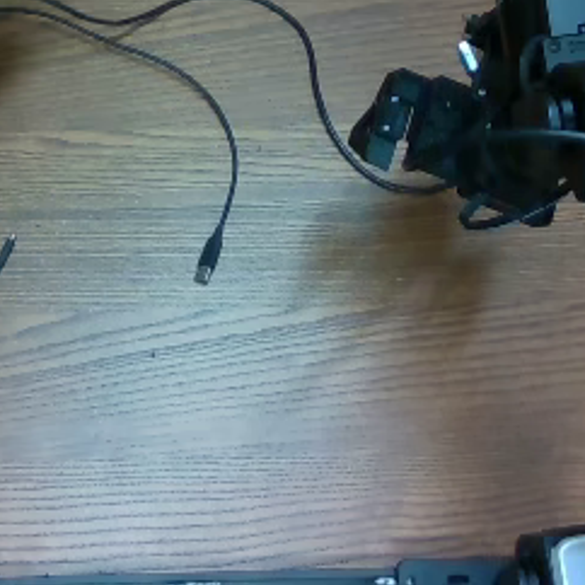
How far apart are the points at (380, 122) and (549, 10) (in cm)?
14.9
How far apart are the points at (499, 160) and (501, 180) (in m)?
0.023
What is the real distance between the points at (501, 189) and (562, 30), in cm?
14.8
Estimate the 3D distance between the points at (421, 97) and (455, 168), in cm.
5.1
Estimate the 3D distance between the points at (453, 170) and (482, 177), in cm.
2.0
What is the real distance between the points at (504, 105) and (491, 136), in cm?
2.2
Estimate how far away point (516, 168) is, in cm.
67.3
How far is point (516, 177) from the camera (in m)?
0.686
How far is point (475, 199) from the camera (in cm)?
74.5
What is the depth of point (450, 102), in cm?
73.1
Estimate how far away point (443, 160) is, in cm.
72.4
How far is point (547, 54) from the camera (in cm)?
61.7
